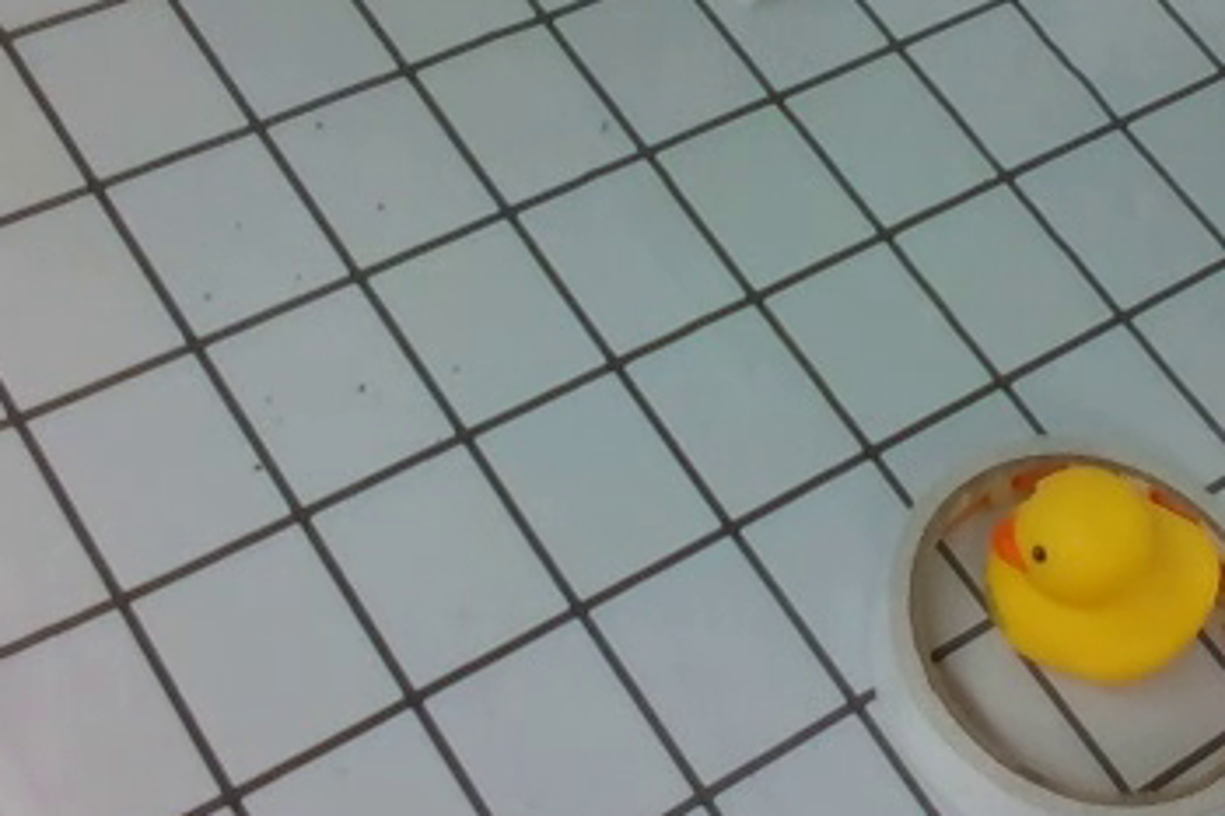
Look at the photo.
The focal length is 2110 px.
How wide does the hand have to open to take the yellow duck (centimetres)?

5.0

